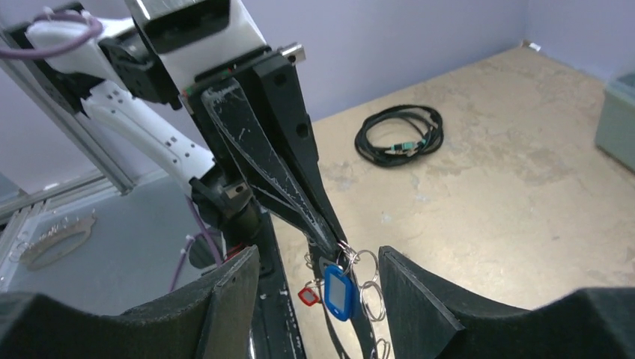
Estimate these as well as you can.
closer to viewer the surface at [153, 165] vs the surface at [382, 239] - The surface at [382, 239]
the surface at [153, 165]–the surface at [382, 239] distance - 0.56 metres
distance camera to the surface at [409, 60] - 0.77 metres
